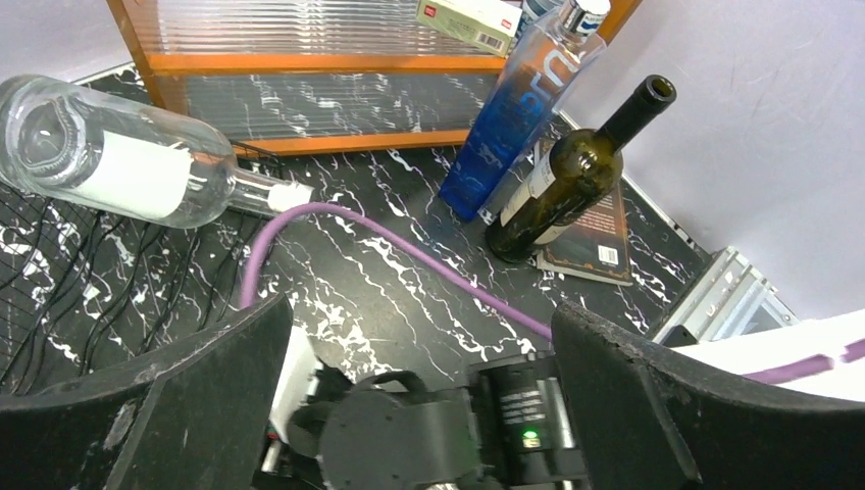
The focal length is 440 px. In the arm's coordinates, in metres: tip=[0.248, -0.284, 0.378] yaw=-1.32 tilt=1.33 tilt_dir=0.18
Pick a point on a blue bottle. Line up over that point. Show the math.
Blue bottle: at (510, 112)
Going straight down, the gripper lands at: (346, 390)
Error right in the picture ≈ 0.135 m
Error up in the picture ≈ 0.260 m
Picture right, in the arm's axes = (cos(yaw), sin(yaw)) = (cos(-1.32), sin(-1.32)) = (0.248, -0.969)
Picture up, in the arm's axes = (-sin(yaw), cos(yaw)) = (0.969, 0.248)
Move = error right × picture right + error up × picture up = 0.135 × (0.248, -0.969) + 0.260 × (0.969, 0.248) = (0.285, -0.066) m
New position = tip + move = (0.248, -0.284) + (0.285, -0.066) = (0.533, -0.350) m
Length of the move = √(0.285² + (-0.066)²) = 0.293 m
Lined up before moving (within 0.02 m)? 0.293 ≥ 0.02, so no
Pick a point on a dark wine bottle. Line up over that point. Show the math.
Dark wine bottle: at (561, 184)
Going straight down, the gripper lands at: (346, 390)
Error right in the picture ≈ 0.192 m
Error up in the picture ≈ 0.198 m
Picture right, in the arm's axes = (cos(yaw), sin(yaw)) = (cos(-1.32), sin(-1.32)) = (0.248, -0.969)
Picture up, in the arm's axes = (-sin(yaw), cos(yaw)) = (0.969, 0.248)
Move = error right × picture right + error up × picture up = 0.192 × (0.248, -0.969) + 0.198 × (0.969, 0.248) = (0.239, -0.137) m
New position = tip + move = (0.248, -0.284) + (0.239, -0.137) = (0.487, -0.421) m
Length of the move = √(0.239² + (-0.137)²) = 0.275 m
Lined up before moving (within 0.02 m)? 0.275 ≥ 0.02, so no
